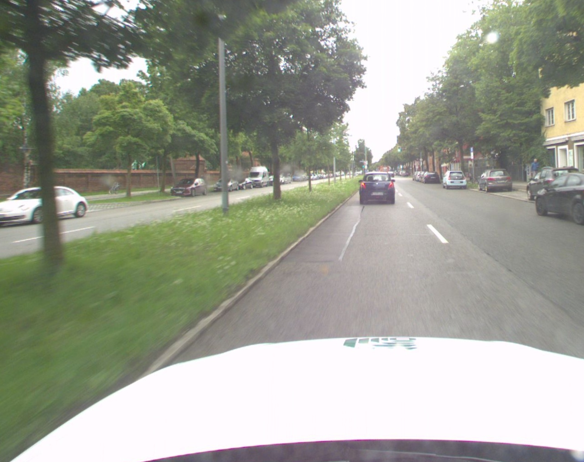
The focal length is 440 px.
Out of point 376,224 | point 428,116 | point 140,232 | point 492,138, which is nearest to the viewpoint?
point 140,232

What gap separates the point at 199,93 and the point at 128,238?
7735 mm

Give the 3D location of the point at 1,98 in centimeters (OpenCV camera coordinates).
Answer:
(-1096, -517, 1907)

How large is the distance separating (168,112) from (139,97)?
572 cm

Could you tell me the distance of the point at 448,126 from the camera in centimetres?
3869

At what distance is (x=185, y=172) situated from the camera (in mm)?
64893

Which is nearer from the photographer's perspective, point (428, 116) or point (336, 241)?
point (336, 241)

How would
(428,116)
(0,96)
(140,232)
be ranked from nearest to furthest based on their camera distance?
(140,232) < (0,96) < (428,116)

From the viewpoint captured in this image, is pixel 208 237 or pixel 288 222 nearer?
pixel 208 237

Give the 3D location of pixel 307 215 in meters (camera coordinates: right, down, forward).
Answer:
(0.52, -0.44, 12.56)

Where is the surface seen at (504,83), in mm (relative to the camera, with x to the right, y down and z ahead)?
(20347, -13793, 38389)

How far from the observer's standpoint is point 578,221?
11.0 m

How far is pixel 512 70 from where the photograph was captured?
14604 mm

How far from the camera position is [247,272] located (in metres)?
6.40

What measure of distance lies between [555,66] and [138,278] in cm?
1507

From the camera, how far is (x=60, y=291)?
580 centimetres

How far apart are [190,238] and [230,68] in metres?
7.57

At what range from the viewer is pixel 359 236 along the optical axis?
10.3 meters

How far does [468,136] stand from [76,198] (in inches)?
1303

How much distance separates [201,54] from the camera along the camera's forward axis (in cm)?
875

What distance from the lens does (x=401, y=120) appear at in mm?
68123

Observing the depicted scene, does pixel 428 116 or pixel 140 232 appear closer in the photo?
pixel 140 232

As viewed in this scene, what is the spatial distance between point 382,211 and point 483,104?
26.1 m
